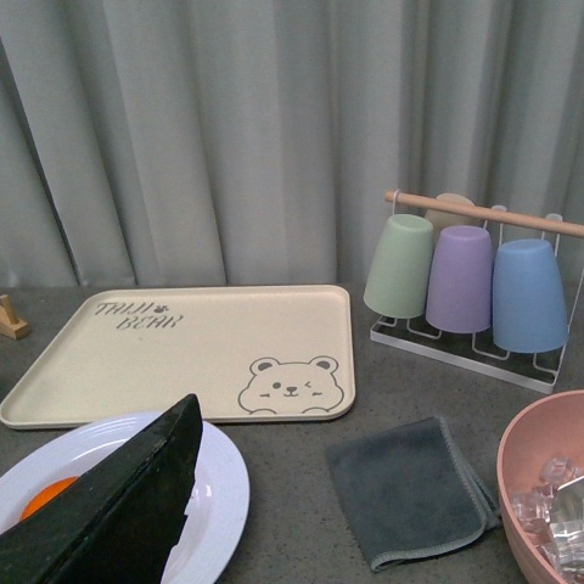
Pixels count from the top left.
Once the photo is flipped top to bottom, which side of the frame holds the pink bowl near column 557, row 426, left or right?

Right

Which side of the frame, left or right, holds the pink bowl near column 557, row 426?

Right

